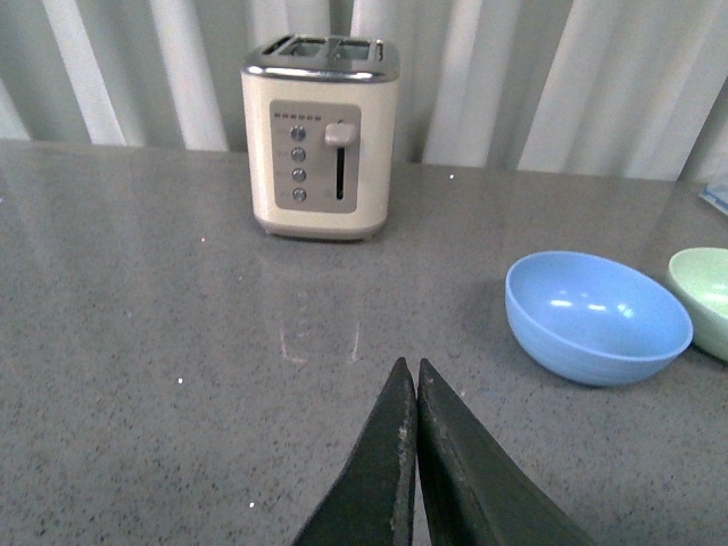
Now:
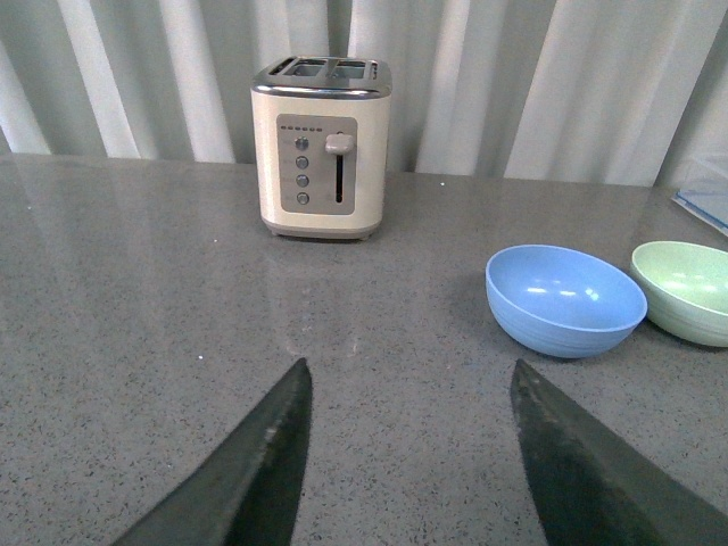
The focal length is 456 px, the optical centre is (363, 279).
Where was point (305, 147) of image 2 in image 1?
[302, 137]
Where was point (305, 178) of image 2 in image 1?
[302, 172]
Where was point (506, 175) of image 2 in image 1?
[520, 167]
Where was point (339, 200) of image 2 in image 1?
[340, 197]
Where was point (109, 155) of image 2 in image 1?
[93, 141]
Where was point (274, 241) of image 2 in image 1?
[268, 241]
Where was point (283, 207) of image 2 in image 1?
[278, 204]
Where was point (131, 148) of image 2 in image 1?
[116, 134]
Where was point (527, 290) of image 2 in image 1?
[550, 303]
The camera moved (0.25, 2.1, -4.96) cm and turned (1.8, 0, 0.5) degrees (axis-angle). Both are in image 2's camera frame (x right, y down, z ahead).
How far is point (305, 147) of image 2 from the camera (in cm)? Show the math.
Match in image 1: (302, 137)
Lens distortion: small
Without the rotation = (302, 137) rotated by (-1.8, 0, -0.5) degrees = (301, 153)
Parallax in y = 153 - 147 = 6 px, too small to triangulate
Estimated depth ≈ 47.7 cm
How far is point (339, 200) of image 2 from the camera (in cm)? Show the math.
Match in image 1: (340, 197)
Lens distortion: small
Without the rotation = (340, 197) rotated by (-1.8, 0, -0.5) degrees = (339, 212)
Parallax in y = 212 - 200 = 12 px
Pixels from centre = 212 - 279 = -67 px
Depth = (focal length · move down - pixels from centre · move ahead) / parallax = (456 · 2.1 - (-67) · (-4.96)) / 12 = (957.6 - 332.32) / 12 = 625.28 / 12 = 52.1 cm
